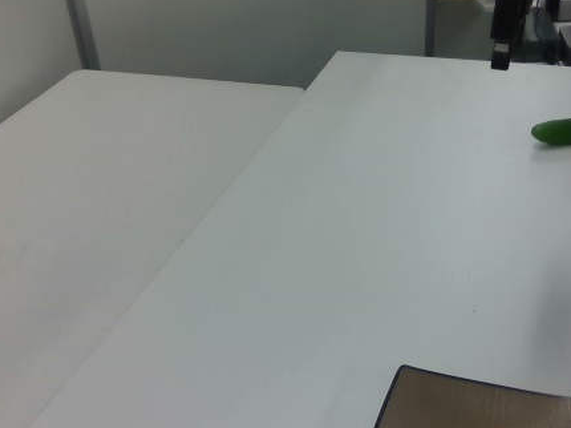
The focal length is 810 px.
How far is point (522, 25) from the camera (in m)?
1.063
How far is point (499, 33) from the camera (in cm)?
96.6
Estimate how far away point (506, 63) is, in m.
1.005
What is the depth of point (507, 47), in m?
0.993
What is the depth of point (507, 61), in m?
1.003
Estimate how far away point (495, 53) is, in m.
0.996
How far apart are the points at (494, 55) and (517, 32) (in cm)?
10.0
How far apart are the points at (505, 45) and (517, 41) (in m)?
0.104
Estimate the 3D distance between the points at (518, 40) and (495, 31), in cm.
12.3
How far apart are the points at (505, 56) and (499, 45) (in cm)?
1.5
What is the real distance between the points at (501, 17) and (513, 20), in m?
0.014
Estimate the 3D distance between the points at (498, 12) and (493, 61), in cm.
7.2
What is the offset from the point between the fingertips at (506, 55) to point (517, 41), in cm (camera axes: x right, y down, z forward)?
2.2, -2.5, 2.8
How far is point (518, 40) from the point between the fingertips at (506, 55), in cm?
4.4
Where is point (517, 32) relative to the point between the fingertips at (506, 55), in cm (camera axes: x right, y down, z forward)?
2.0, -3.5, 2.1
